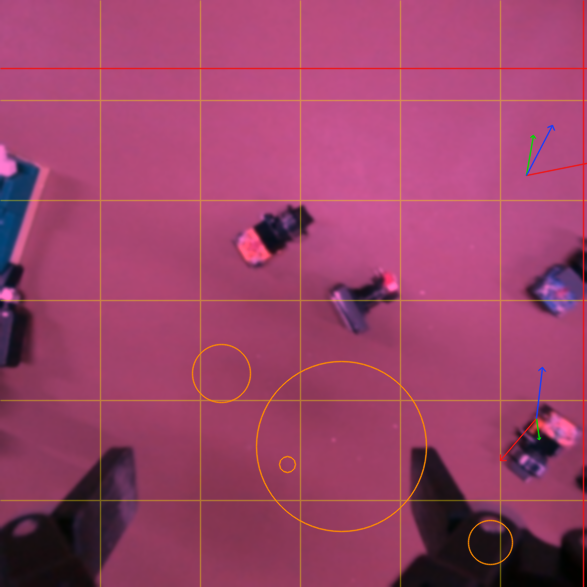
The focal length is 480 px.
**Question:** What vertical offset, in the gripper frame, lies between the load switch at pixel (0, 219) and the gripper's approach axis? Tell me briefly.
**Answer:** Shift 0.100m up to line up.

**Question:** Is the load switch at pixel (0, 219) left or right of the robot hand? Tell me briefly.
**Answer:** Left, no doubt.

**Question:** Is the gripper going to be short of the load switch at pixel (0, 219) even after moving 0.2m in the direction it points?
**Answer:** yes

